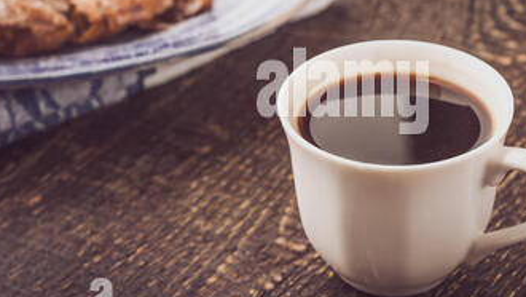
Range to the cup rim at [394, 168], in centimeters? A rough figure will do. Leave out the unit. 46
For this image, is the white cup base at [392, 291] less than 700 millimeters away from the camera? Yes.
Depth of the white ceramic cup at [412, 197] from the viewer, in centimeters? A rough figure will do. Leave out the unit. 46
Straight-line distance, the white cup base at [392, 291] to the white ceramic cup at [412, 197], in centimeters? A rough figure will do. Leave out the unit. 5
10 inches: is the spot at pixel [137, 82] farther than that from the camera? Yes.
